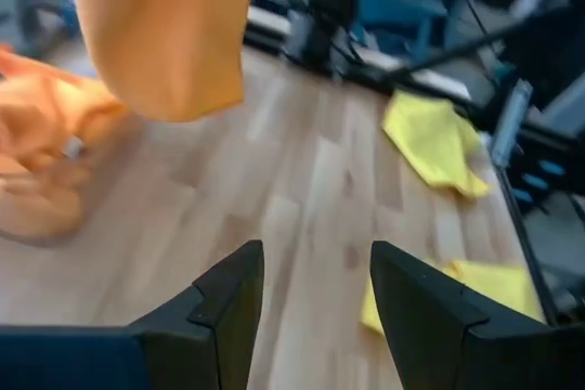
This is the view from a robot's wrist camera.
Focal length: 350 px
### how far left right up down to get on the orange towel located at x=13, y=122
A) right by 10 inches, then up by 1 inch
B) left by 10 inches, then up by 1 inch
B

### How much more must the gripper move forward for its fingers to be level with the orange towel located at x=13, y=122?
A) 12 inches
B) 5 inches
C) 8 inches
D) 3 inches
C

